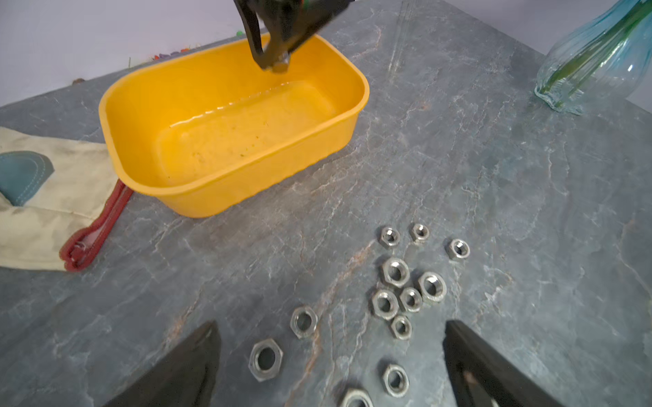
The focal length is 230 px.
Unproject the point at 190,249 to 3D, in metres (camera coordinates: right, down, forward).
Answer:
(-0.129, 0.041, 0.223)

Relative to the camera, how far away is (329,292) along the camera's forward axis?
210 mm

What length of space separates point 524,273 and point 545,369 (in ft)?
0.247

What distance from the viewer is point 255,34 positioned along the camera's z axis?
179 millimetres

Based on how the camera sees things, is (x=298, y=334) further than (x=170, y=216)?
No

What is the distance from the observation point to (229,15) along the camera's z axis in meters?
0.413

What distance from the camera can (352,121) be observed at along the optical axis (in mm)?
245

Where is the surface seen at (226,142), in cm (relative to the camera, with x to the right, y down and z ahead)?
(-12.1, -7.0, 28.3)

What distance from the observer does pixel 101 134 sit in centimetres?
28.5

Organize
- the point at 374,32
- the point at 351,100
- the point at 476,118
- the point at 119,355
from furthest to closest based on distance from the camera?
1. the point at 374,32
2. the point at 476,118
3. the point at 351,100
4. the point at 119,355

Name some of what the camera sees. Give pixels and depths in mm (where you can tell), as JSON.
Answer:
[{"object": "desktop", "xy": [514, 170], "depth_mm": 290}, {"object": "work glove", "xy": [49, 198]}]

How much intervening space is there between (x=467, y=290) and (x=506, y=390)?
7.05 inches

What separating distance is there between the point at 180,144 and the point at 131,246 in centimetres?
11.9

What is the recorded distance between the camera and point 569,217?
0.852 ft

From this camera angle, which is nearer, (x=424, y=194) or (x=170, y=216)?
(x=170, y=216)

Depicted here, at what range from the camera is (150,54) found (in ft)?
1.254

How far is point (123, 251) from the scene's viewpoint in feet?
0.718

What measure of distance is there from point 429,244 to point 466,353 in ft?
0.555
